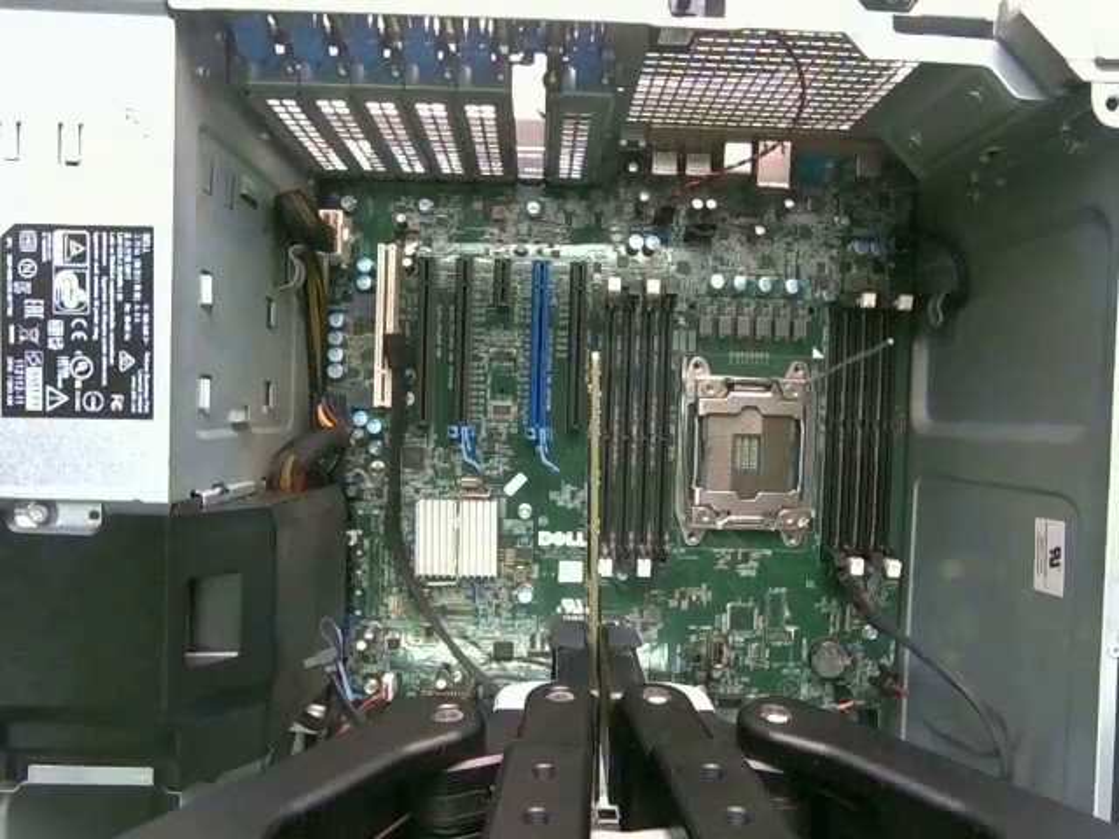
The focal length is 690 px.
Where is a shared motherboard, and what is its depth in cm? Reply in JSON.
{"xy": [731, 313], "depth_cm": 38.0}
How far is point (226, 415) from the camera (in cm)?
27.5
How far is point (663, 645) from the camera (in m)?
0.384
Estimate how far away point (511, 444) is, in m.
0.380
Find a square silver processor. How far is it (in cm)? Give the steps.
Pixel: (747, 429)
Edge pixels: (744, 528), (749, 378)
Span in the image = √((749 - 744)² + (528 - 378)²) = 150 px
Real span ≈ 8.3 cm
Depth = focal length × real span / span in the image = 690 × 8.3 / 150 = 38.2 cm
